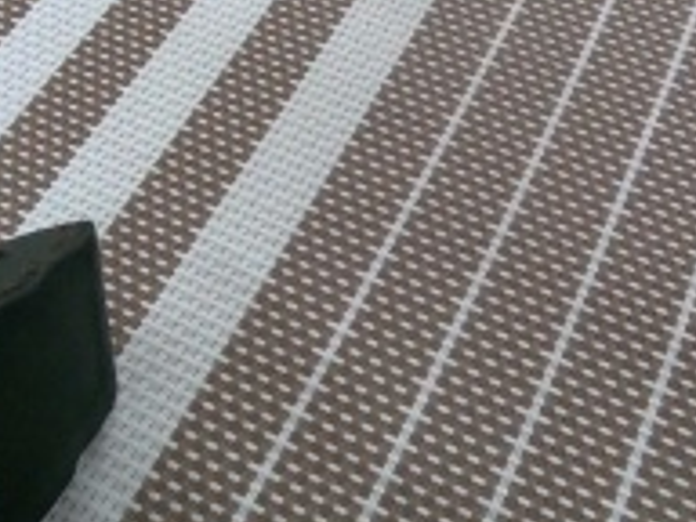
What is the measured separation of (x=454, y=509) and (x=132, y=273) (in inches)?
1.98

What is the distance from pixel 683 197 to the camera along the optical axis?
10.3cm

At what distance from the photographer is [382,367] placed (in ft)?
0.32

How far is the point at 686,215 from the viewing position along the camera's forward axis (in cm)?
10.2

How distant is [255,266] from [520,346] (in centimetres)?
3.5

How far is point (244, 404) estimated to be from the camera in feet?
0.32

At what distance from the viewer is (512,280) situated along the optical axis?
0.10 metres

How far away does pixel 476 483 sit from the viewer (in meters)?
0.09

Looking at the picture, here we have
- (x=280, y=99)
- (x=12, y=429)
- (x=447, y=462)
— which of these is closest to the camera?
(x=12, y=429)

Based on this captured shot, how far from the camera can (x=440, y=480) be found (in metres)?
0.09

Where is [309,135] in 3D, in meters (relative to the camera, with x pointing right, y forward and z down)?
(-0.005, 0.112, -0.018)

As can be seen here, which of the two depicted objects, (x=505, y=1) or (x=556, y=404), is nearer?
(x=556, y=404)

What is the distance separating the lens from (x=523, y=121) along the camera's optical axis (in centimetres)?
11.0

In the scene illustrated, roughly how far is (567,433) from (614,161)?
0.04m

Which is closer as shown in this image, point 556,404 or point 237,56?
point 556,404

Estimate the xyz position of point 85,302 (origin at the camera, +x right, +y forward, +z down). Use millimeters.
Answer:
(-25, 80, 4)

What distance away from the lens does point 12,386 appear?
0.07 m

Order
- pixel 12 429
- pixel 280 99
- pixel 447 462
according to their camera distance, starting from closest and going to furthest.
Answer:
pixel 12 429 → pixel 447 462 → pixel 280 99

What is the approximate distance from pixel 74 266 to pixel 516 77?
67 millimetres

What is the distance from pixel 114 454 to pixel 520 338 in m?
0.05

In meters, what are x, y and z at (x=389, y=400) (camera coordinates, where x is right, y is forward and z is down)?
(0.005, 0.096, 0.017)

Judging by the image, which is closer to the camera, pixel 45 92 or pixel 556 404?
pixel 556 404
